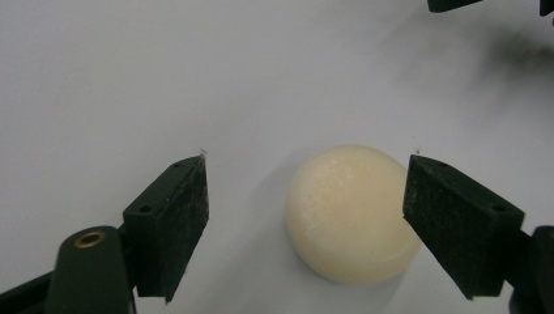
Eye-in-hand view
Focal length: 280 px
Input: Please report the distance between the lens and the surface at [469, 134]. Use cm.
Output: 19.5
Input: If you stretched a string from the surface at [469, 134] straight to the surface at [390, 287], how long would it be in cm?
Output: 12.3
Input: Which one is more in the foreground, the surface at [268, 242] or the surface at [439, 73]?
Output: surface at [268, 242]
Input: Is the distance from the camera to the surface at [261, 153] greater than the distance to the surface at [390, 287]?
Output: yes
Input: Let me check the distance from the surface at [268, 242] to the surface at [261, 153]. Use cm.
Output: 5.7
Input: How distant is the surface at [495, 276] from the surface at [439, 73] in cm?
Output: 20.1
